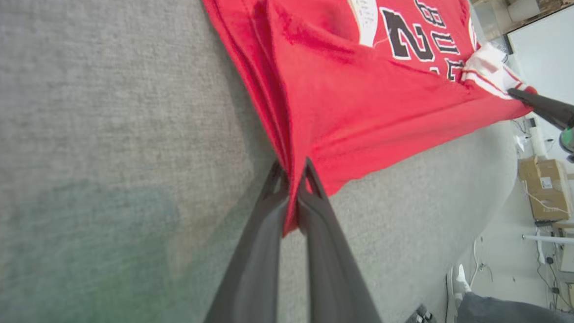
spatial distance the point at (383, 20) to the point at (390, 198) (centimeters): 14.2
spatial distance the point at (147, 78) to the point at (377, 199) (centimeters): 14.3
spatial distance the point at (153, 202) to the point at (357, 84) (centimeters): 13.0
the point at (357, 84) vs the point at (383, 20) farther: point at (383, 20)
range to the point at (147, 78) (centimeters): 8.2
the point at (153, 202)-to-point at (390, 198) depth gap (centimeters): 8.5
